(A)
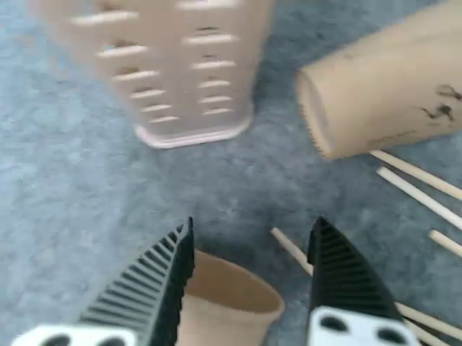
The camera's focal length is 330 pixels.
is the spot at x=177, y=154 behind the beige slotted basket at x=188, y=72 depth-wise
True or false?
true
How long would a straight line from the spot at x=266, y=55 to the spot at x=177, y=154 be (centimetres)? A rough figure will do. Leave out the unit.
8
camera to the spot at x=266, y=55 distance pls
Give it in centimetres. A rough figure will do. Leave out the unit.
21
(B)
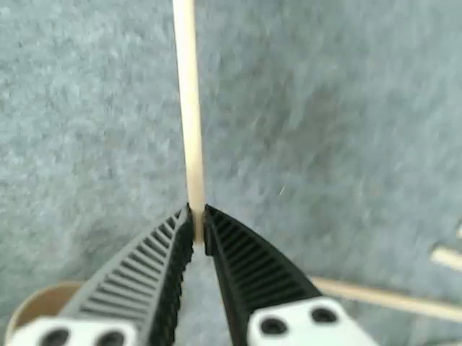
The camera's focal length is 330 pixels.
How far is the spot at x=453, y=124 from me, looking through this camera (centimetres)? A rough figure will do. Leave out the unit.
18
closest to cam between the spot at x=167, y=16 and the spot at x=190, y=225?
spot at x=190, y=225
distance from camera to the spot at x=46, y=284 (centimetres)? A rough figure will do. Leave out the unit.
19
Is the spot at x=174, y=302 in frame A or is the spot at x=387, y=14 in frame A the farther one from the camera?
spot at x=387, y=14 in frame A
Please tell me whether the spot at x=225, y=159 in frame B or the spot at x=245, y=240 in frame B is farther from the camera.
spot at x=225, y=159 in frame B
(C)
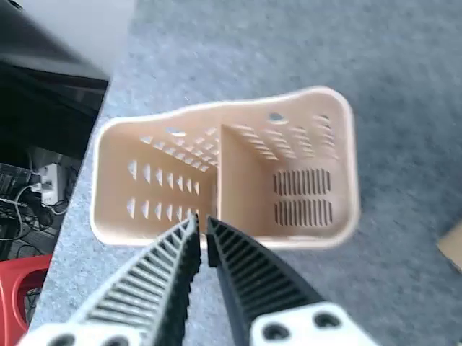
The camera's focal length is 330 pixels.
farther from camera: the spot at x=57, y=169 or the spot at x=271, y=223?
spot at x=57, y=169
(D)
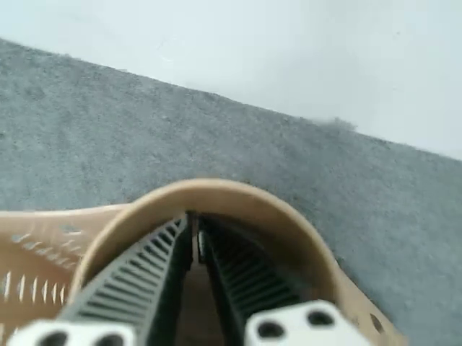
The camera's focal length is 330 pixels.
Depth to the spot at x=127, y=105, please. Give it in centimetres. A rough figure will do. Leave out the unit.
33
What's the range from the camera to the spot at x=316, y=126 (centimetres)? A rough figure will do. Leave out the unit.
34
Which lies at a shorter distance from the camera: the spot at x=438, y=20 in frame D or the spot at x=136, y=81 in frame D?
spot at x=438, y=20 in frame D
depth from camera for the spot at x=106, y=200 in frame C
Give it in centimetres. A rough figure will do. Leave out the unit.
21
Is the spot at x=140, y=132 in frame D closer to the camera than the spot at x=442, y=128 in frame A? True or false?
false
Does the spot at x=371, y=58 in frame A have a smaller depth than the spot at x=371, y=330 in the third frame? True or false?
true
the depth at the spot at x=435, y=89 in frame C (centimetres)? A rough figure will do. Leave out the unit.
28
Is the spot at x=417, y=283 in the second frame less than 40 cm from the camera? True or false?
true
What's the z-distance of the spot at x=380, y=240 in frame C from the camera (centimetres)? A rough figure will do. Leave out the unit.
28
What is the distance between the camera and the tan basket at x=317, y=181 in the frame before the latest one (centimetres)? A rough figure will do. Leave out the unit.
29
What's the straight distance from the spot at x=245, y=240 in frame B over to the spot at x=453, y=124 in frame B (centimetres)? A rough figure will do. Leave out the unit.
15
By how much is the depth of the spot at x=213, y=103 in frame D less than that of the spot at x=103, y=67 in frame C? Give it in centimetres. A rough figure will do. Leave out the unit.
66
